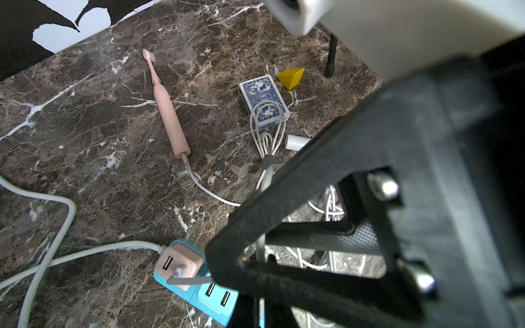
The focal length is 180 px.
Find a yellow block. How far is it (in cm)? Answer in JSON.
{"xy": [290, 76], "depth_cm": 34.9}
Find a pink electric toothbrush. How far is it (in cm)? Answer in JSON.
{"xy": [168, 111], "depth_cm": 31.0}
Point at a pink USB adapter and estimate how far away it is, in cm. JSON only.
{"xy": [177, 262], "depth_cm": 19.4}
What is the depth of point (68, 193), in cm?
27.4
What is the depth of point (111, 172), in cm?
28.9
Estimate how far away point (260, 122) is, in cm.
32.2
